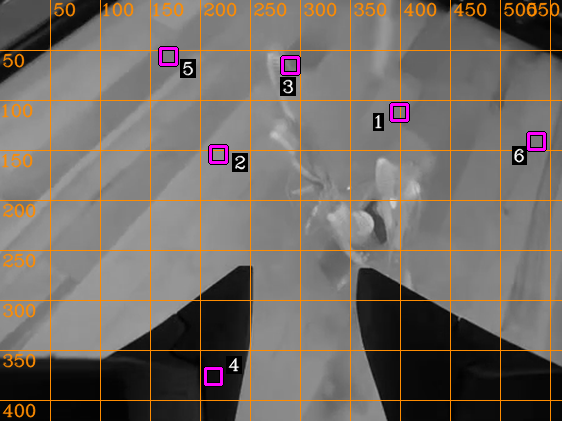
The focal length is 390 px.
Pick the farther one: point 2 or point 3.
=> Point 3 is deeper.
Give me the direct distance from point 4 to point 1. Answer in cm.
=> Somewhere around 52.4 centimeters.
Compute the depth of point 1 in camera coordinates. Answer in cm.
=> Its depth is about 53.1 centimeters.
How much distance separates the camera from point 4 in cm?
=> Point 4 sits about 6.3 centimeters away.
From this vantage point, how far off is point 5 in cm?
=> 50.9 centimeters, roughly.
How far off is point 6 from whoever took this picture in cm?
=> About 54.9 centimeters from the camera.
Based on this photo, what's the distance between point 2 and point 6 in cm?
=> Around 43.8 centimeters, point to point.
